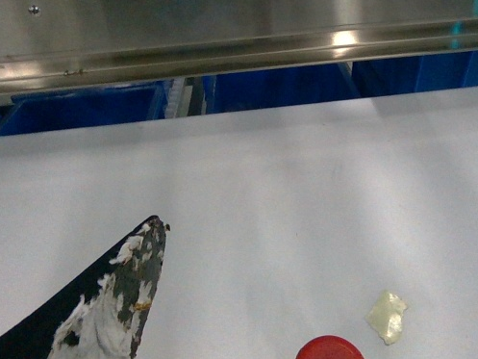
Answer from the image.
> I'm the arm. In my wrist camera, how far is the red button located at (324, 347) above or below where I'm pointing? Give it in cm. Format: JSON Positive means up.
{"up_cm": -11.9}
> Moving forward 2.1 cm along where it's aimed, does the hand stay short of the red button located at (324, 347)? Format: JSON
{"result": true}
